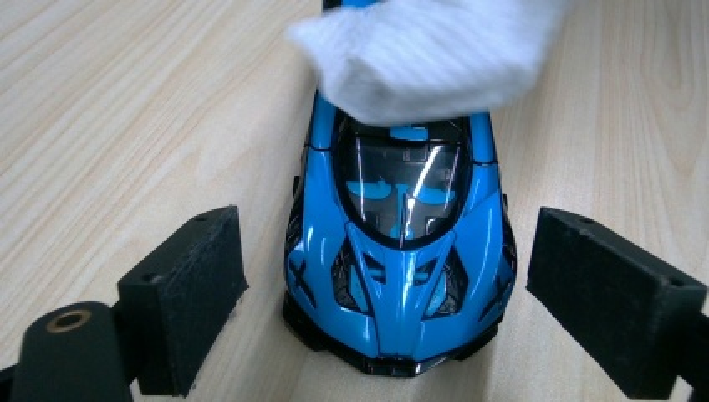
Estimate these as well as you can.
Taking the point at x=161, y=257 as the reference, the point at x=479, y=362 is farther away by 45mm.
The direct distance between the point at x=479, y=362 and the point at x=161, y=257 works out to 97mm.
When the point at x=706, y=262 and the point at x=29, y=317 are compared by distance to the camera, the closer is the point at x=29, y=317.
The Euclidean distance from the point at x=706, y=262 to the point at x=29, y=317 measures 233mm.
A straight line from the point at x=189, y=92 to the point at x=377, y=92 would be 95mm long.
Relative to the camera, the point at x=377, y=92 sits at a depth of 103mm.
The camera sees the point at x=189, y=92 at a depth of 156mm.
